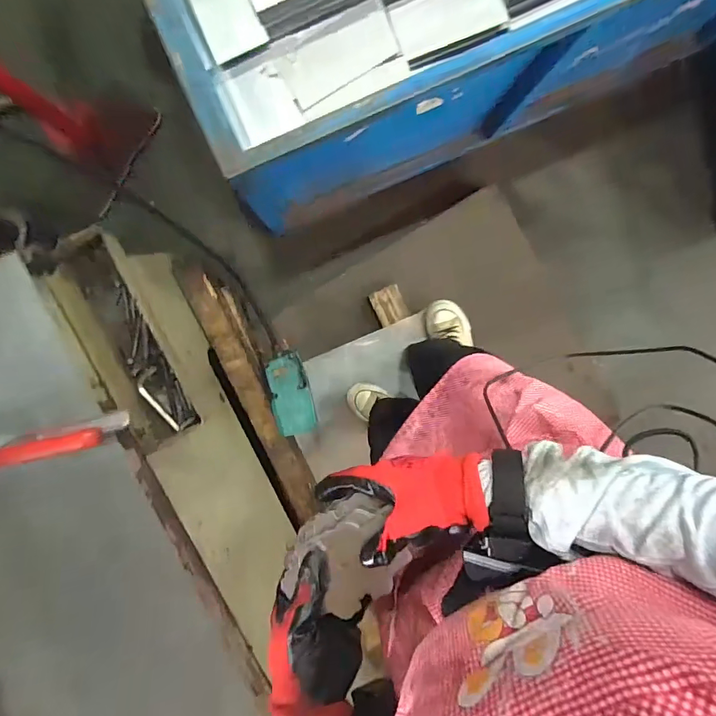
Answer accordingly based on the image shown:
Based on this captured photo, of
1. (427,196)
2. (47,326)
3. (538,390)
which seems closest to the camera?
(47,326)

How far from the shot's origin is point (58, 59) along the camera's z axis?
1236 millimetres

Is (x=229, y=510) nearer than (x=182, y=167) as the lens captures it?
Yes

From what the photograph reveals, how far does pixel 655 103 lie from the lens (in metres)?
1.476

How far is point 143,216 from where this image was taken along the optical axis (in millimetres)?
1288

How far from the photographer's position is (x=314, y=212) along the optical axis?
4.567 feet

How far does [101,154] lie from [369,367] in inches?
43.16

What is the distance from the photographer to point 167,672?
446 mm

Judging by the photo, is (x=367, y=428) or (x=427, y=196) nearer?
(x=367, y=428)

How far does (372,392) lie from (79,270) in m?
0.748

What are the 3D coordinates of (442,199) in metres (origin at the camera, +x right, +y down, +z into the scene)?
(0.261, -0.492, 1.371)

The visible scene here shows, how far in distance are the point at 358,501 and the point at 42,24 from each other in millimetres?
1533

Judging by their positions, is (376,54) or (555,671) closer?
(555,671)

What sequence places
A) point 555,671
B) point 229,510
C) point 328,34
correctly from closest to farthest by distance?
point 555,671, point 229,510, point 328,34

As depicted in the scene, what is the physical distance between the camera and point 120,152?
1.448 metres

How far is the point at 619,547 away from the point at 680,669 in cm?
13.9

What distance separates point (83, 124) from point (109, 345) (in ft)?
3.586

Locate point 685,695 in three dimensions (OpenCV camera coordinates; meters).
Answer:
(0.115, 0.119, 0.156)

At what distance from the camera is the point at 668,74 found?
1412 mm

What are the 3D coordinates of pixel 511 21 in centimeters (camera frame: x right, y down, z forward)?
(35.9, -78.9, 103.9)

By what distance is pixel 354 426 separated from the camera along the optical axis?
4.013ft

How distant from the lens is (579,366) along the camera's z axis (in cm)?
131.1

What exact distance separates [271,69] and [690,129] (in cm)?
136.3
